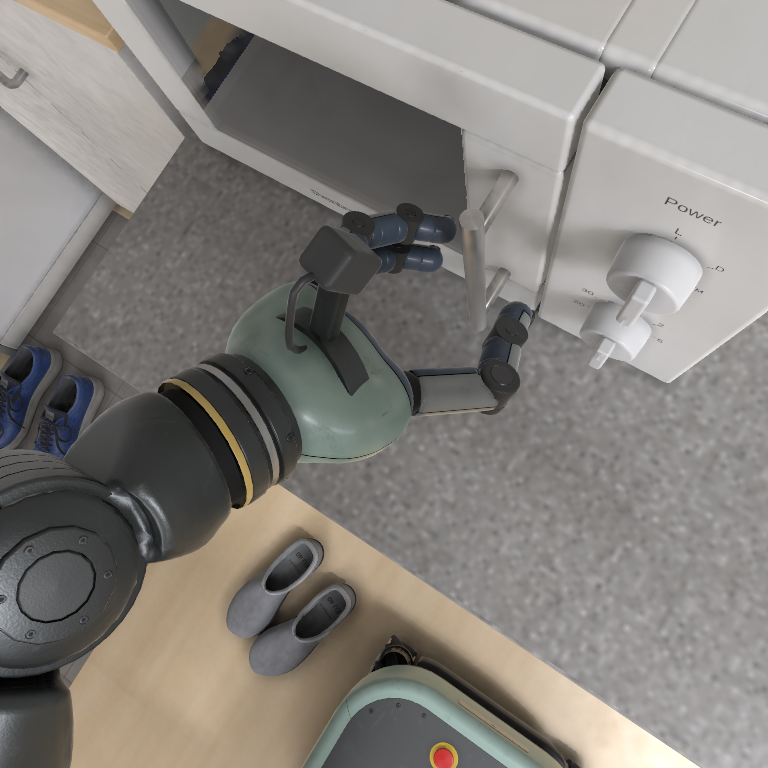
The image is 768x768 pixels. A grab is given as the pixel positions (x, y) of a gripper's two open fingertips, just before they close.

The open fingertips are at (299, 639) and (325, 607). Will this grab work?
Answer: No

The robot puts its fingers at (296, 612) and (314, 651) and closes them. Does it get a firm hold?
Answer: Yes

